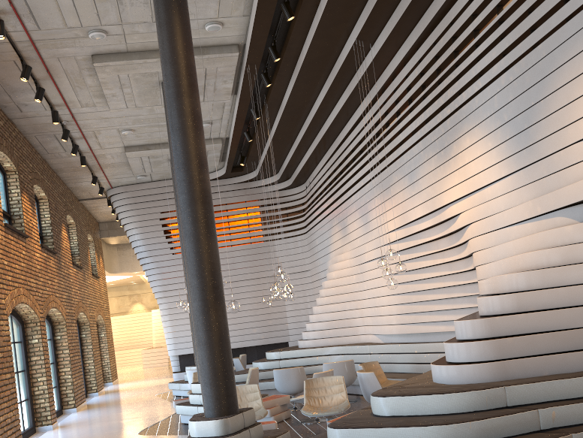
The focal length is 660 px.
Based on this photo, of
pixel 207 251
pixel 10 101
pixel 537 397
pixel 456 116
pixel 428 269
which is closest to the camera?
pixel 537 397

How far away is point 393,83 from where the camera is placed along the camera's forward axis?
11.0 meters

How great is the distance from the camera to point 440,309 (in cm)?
1067

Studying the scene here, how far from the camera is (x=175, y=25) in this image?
7.35 meters

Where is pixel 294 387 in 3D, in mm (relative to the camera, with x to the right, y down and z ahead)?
(56, 2933, 11329)

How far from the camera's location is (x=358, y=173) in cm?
1313

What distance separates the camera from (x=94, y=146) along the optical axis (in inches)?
612

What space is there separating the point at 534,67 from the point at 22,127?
10.4 meters

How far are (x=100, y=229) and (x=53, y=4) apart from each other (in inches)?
681

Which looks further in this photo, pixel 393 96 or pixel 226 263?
pixel 226 263

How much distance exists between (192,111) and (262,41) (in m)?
3.83

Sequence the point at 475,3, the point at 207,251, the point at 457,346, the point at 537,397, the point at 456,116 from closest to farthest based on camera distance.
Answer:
the point at 537,397, the point at 457,346, the point at 207,251, the point at 475,3, the point at 456,116

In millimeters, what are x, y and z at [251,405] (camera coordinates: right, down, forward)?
(-563, 2638, 9166)

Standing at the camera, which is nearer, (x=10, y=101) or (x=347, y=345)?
(x=10, y=101)

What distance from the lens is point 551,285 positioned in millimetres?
5835

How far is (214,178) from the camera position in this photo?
1973 cm

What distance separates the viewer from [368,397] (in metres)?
9.06

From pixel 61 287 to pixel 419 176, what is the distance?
987 centimetres

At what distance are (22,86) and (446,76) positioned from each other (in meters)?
7.13

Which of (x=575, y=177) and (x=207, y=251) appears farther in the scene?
(x=207, y=251)

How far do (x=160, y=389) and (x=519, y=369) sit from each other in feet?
49.3

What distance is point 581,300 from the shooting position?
5643 mm

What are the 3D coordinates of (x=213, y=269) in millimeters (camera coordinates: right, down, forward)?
(-830, 536, 7009)
